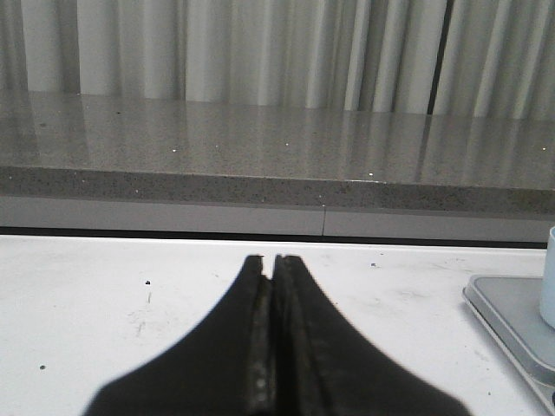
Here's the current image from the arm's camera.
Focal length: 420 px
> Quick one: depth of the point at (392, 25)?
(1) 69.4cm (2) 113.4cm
2
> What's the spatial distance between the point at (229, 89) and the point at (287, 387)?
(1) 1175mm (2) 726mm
1
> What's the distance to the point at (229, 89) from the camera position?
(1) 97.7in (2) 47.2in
2
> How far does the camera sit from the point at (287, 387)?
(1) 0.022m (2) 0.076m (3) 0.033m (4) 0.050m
2
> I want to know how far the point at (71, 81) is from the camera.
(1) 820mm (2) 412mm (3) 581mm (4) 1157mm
4
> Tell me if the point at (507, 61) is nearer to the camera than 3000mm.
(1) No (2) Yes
2
